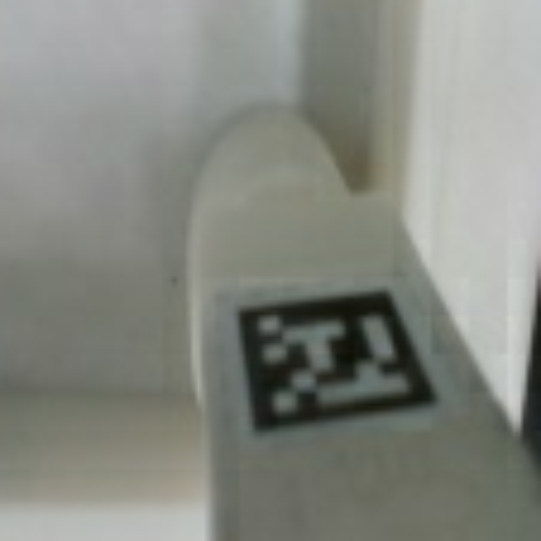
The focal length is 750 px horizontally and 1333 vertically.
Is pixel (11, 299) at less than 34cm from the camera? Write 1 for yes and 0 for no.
1
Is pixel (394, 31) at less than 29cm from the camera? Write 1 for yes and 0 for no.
1
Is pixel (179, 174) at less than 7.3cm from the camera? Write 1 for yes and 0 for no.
0
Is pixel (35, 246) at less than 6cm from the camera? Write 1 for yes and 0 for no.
0
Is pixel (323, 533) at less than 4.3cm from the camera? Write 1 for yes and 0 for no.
0
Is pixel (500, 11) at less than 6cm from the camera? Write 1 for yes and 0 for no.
0
